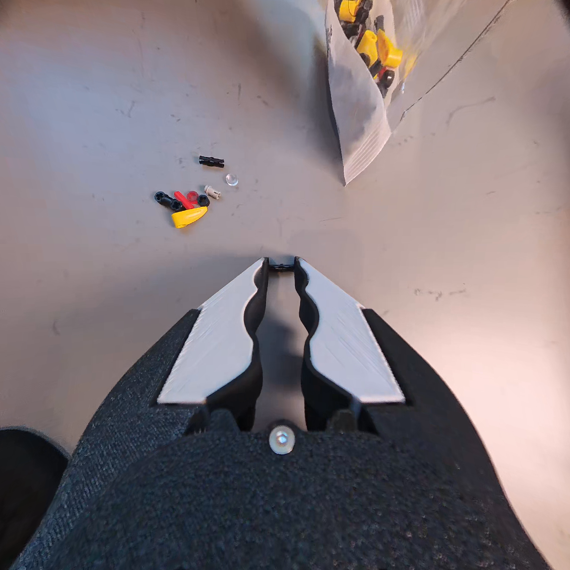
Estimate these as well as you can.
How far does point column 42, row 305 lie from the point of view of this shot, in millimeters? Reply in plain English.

Roughly 151 millimeters from the viewpoint.

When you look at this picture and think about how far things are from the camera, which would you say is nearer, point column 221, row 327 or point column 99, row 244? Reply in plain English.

Point column 221, row 327, it seems.

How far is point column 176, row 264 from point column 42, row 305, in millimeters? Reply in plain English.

It comes to 87 millimeters.

